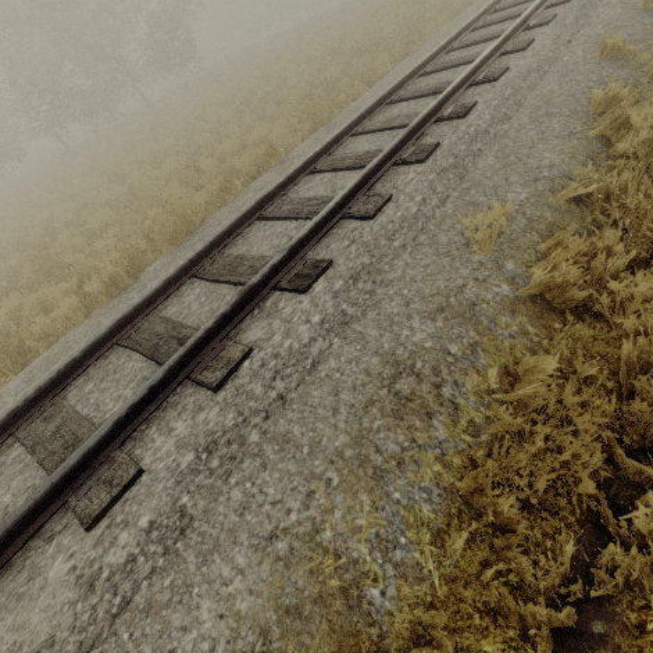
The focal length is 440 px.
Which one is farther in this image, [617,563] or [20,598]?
[20,598]

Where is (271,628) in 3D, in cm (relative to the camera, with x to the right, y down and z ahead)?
(-28, 153, 244)

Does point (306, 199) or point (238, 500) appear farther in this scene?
point (306, 199)

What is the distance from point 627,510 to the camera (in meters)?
2.60

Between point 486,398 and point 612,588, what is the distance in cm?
114

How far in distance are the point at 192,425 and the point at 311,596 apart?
4.99 ft

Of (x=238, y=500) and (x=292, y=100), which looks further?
(x=292, y=100)

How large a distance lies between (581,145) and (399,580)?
15.0 ft

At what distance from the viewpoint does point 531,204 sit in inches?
164

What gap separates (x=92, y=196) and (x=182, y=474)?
47.1 feet

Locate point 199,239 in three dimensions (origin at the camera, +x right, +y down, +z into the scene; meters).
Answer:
(-2.01, -1.40, 6.91)

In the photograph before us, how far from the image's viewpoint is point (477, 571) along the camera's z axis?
2587 millimetres

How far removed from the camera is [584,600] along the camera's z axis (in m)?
2.41

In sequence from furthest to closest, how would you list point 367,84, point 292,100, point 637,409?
1. point 292,100
2. point 367,84
3. point 637,409

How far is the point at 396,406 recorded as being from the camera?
3.08 m

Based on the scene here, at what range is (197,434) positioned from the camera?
3417mm

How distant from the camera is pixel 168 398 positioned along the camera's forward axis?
12.8 ft

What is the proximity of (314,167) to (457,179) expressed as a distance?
97.7 inches

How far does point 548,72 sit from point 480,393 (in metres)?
5.69

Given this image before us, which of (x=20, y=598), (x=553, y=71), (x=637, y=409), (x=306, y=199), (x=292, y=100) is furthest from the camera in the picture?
(x=292, y=100)

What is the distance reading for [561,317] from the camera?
3535mm

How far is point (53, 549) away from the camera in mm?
3155

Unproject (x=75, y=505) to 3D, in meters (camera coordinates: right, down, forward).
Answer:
(-1.79, 1.25, 3.30)
